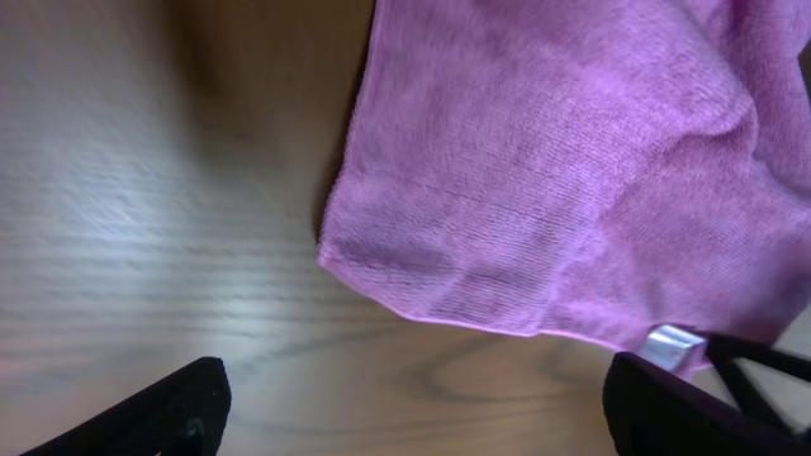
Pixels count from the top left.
Which way is the cloth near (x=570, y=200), left or right of the gripper jaws?

Right

I need the approach-axis distance from the fingertips to the cloth.

Approx. 11.5 cm

